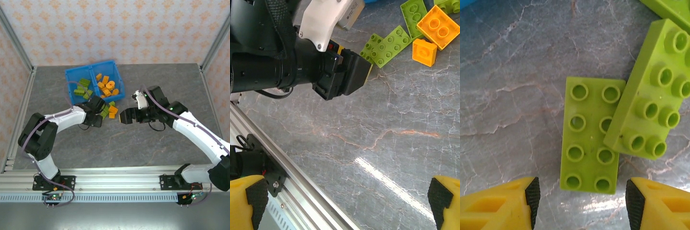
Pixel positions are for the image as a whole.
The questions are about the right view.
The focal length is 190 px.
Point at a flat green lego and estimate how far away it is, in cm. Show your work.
Location: (590, 134)
Endpoints: (586, 191), (596, 78)
Apparent span = sqrt((596 - 586)^2 + (191 - 78)^2) = 113 px
Physical span: about 6.2 cm
Depth = focal length * physical span / apparent span = 190 * 6.2 / 113 = 10.4 cm
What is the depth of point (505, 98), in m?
0.113
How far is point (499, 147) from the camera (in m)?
0.117
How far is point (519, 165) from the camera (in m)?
0.117
